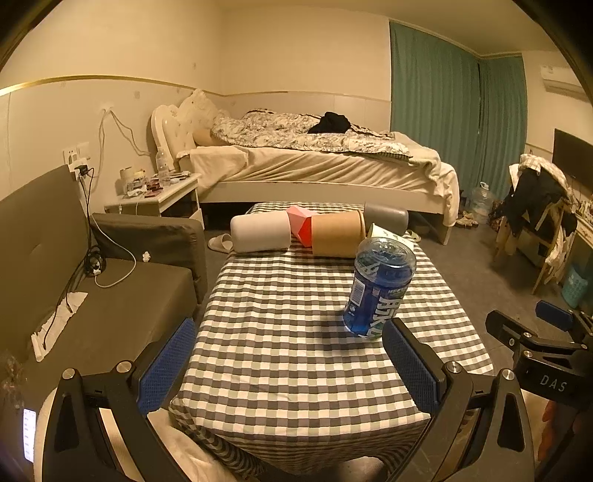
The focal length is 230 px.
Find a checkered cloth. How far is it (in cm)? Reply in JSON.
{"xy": [281, 387], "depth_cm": 20.5}
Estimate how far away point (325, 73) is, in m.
2.073
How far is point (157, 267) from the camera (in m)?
0.706
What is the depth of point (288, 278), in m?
0.357
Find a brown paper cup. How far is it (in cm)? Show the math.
Pixel: (336, 233)
Edges: (311, 235), (365, 234)
Size in the image = sqrt((365 - 311)^2 + (235 - 234)^2) = 54 px
Actual size: about 8.7 cm
Depth = focal length * actual size / size in the image = 230 * 8.7 / 54 = 37.1 cm
